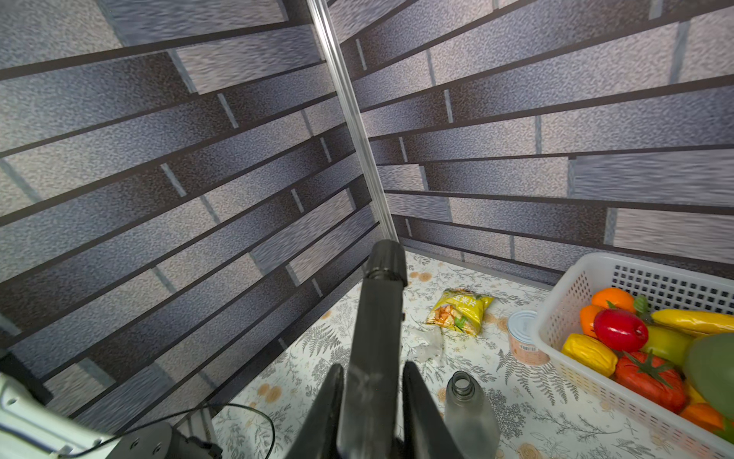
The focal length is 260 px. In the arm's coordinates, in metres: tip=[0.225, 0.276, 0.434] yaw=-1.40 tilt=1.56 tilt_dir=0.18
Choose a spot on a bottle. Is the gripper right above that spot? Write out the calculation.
Bottle: at (470, 418)
Spot straight below the gripper: (372, 378)
Offset right in the picture ≈ 0.041 m
Offset up in the picture ≈ 0.144 m (measured in the arm's xy plane; from this camera angle, the point appears below the landing spot)
Picture right, in the arm's axes = (cos(yaw), sin(yaw)) = (cos(-1.40), sin(-1.40)) = (0.170, -0.985)
Picture up, in the arm's axes = (-sin(yaw), cos(yaw)) = (0.985, 0.170)
Move = offset right × picture right + offset up × picture up = 0.041 × (0.170, -0.985) + 0.144 × (0.985, 0.170) = (0.149, -0.016) m
Target = tip + move = (0.225, 0.276) + (0.149, -0.016) = (0.374, 0.260) m
Length of the move = √(0.149² + (-0.016)²) = 0.150 m
Lined up (within 0.02 m)? 0.150 ≥ 0.02, so no
